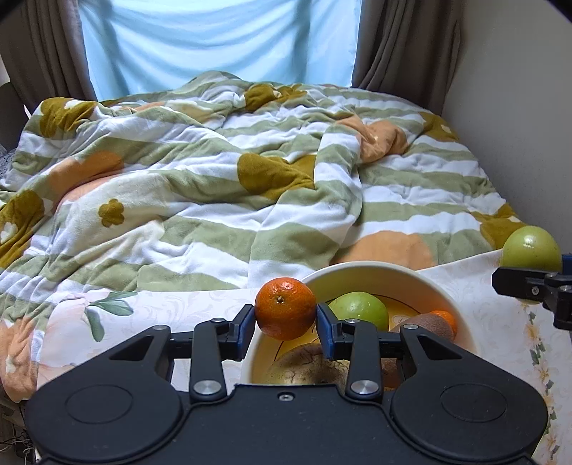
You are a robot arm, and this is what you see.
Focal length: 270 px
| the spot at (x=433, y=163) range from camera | 65.2 cm |
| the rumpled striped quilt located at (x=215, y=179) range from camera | 53.1 cm |
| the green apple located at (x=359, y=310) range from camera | 17.3 cm |
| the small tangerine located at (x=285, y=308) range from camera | 13.2 cm |
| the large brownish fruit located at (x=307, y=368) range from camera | 14.1 cm |
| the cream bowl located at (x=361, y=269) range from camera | 21.5 cm |
